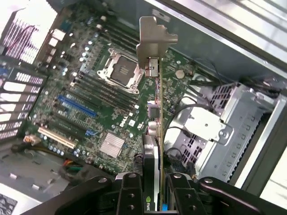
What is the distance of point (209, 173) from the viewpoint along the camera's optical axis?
32.2 cm

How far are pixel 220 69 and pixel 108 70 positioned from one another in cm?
23.8

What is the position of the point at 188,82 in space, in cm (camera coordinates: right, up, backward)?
(10.2, 6.1, -39.6)

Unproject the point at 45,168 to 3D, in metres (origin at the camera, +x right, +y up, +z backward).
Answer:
(-0.185, -0.112, -0.331)

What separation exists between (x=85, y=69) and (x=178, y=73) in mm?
206

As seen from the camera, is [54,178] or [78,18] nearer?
[54,178]

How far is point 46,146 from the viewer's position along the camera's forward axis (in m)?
0.392

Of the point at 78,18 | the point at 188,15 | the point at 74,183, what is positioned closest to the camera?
the point at 188,15

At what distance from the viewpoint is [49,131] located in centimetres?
38.3

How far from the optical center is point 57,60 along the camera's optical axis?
0.382 meters

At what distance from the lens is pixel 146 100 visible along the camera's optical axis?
39.5 centimetres

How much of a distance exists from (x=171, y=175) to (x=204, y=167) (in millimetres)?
244

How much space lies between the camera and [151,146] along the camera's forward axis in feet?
0.439

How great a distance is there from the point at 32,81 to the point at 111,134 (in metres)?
0.188

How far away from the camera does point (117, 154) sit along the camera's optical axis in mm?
390

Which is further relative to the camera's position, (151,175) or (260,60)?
(260,60)

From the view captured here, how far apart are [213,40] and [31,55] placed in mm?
327

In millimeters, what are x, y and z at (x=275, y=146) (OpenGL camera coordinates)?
(193, -54, -254)

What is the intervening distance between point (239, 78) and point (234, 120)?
0.312 ft

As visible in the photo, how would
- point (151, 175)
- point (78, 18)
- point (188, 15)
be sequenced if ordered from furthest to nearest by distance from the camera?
1. point (78, 18)
2. point (188, 15)
3. point (151, 175)

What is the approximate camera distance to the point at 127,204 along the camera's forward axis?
7.5 centimetres

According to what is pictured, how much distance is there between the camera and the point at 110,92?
1.278 ft

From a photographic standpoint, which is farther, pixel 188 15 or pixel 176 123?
pixel 176 123
